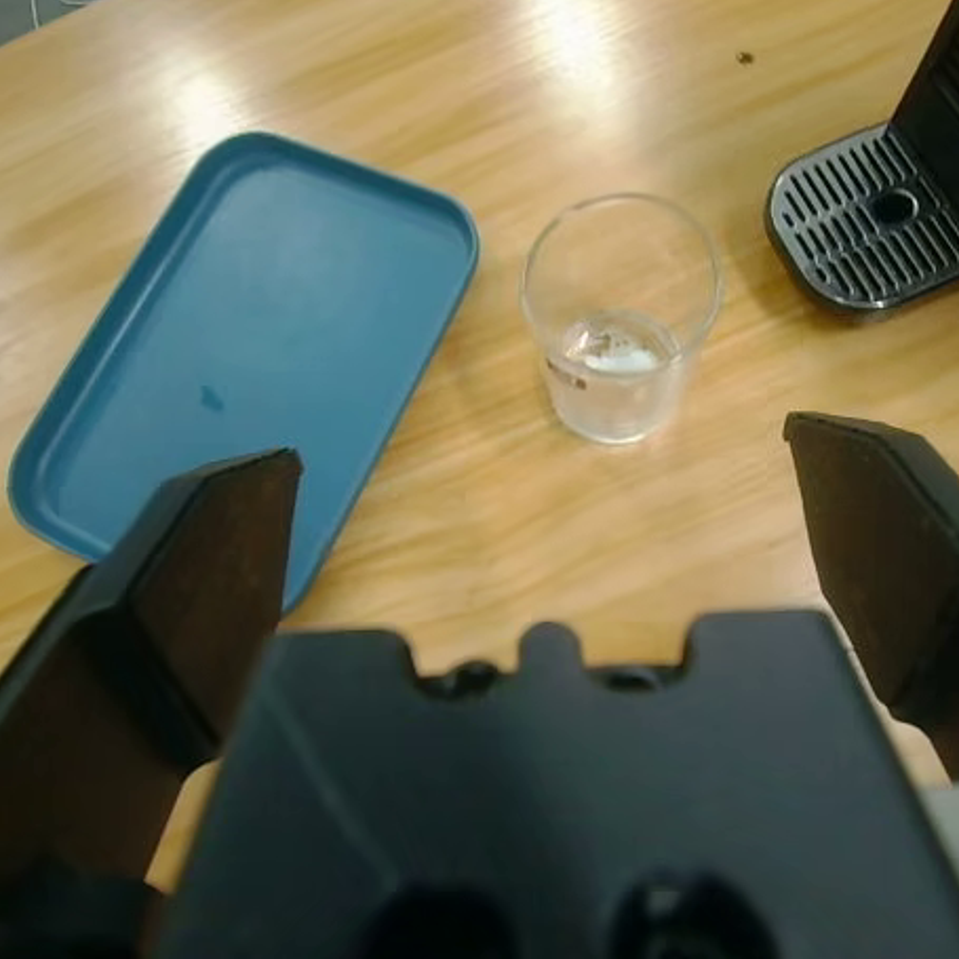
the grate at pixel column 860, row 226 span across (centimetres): 7.3
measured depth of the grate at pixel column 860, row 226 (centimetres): 28.0
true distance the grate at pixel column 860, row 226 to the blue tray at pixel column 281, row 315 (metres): 0.283
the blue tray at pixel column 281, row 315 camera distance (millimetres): 324
